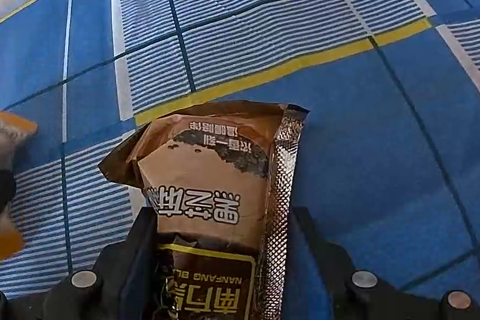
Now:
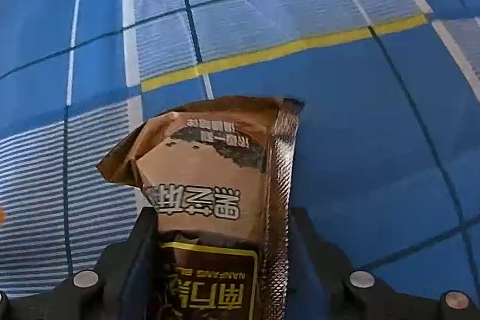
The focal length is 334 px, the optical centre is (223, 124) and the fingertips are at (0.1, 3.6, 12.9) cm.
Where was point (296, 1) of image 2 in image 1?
[291, 15]
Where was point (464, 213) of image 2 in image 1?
[476, 235]
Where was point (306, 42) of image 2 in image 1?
[303, 60]
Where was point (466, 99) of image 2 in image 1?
[475, 108]
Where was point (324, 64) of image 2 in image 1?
[324, 81]
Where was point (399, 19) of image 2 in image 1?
[401, 26]
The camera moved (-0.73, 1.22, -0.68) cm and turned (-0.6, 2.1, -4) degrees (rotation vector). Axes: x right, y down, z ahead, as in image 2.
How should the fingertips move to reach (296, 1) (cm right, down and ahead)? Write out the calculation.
In image 1: (291, 15)
Lens distortion: too large to triangulate
Depth ≈ 18.0 cm
Right of the camera ≈ 4.2 cm
Down from the camera ≈ -7.1 cm
From the fingertips = (right, down, depth) - fingertips = (4.2, -7.1, 18.0) - (0.1, 3.6, 12.9) = (4.1, -10.7, 5.1) cm
Is that point where the fingertips would close? no
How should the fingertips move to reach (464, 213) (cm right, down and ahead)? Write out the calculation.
In image 1: (476, 235)
Lens distortion: too large to triangulate
Depth ≈ 11.4 cm
Right of the camera ≈ 10.5 cm
Down from the camera ≈ 3.9 cm
From the fingertips = (right, down, depth) - fingertips = (10.5, 3.9, 11.4) - (0.1, 3.6, 12.9) = (10.4, 0.3, -1.5) cm
Is that point where the fingertips would close? no
